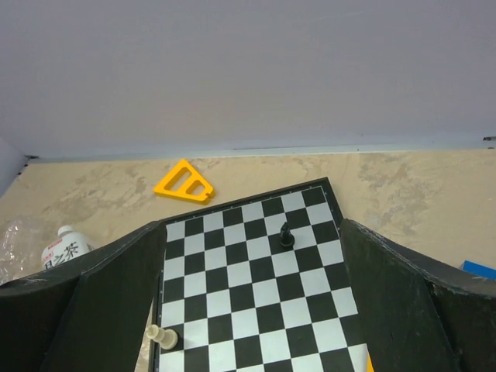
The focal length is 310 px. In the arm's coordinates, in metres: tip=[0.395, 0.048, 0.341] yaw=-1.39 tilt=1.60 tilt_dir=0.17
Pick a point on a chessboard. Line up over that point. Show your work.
Chessboard: pixel (250, 304)
Spot straight below the gripper: (315, 364)
Offset right in the image: about -0.080 m
Offset up in the image: about 0.080 m
Image right, in the arm's axes = (cos(yaw), sin(yaw)) = (cos(-1.39), sin(-1.39)) = (0.180, -0.984)
Image up, in the arm's axes = (-sin(yaw), cos(yaw)) = (0.984, 0.180)
Move = offset right * image right + offset up * image up = -0.080 * (0.180, -0.984) + 0.080 * (0.984, 0.180) = (0.064, 0.093) m
Goal = tip + move = (0.395, 0.048) + (0.064, 0.093) = (0.459, 0.141) m
Distance to move = sqrt(0.064^2 + 0.093^2) = 0.113 m
Lined up before moving (within 0.02 m)? 0.113 >= 0.02, so no
